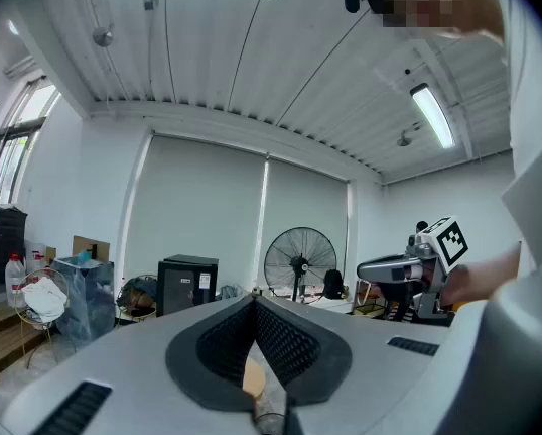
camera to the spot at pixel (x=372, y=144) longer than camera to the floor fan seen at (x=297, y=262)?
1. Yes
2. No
1
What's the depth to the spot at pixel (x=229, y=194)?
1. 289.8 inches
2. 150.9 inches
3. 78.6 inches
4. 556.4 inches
3
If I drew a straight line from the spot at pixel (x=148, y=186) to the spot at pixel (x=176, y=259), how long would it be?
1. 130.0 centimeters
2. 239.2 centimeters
1
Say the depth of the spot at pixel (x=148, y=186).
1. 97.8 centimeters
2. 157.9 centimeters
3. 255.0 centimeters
2
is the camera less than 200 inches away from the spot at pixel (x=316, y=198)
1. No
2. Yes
2
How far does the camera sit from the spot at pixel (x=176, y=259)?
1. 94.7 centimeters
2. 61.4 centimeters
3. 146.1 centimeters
1
